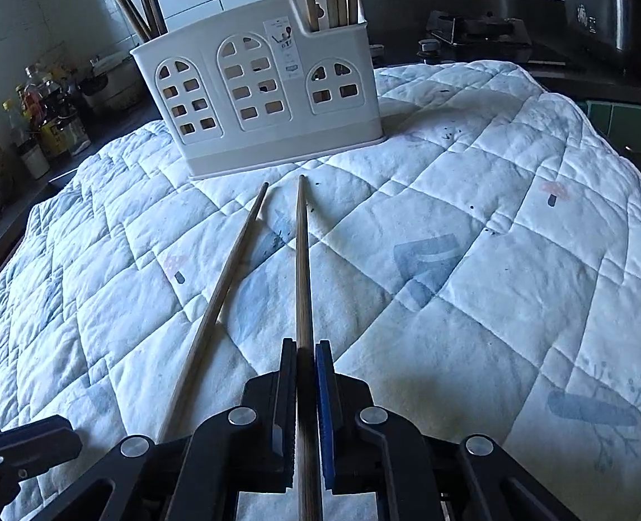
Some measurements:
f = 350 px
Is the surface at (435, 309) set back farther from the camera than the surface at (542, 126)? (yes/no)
no
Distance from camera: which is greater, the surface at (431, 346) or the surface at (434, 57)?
the surface at (434, 57)
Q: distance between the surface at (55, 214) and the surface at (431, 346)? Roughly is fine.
approximately 49 cm
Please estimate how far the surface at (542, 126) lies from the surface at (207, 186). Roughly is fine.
approximately 32 cm
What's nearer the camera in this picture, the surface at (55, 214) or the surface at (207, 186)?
the surface at (207, 186)
